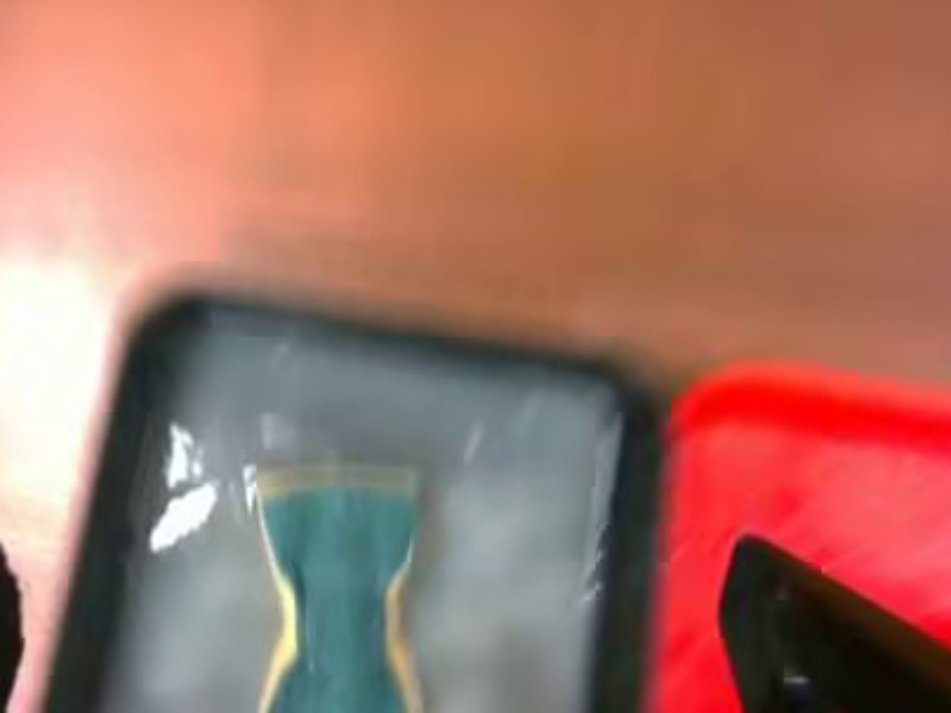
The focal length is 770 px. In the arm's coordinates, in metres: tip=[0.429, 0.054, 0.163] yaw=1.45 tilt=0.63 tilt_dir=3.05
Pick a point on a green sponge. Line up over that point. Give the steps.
Green sponge: at (335, 509)
Spot straight below the gripper: (373, 493)
Error right in the image: about -0.013 m
Error up in the image: about -0.006 m
Image right, in the arm's axes = (cos(yaw), sin(yaw)) = (cos(1.45), sin(1.45)) = (0.121, 0.993)
Image up, in the arm's axes = (-sin(yaw), cos(yaw)) = (-0.993, 0.121)
Move = error right * image right + error up * image up = -0.013 * (0.121, 0.993) + (-0.006) * (-0.993, 0.121) = (0.004, -0.014) m
Goal = tip + move = (0.429, 0.054) + (0.004, -0.014) = (0.433, 0.040) m
Distance to move = sqrt(0.004^2 + (-0.014)^2) = 0.015 m
Lined up already (within 0.02 m)? 0.015 < 0.02, so yes
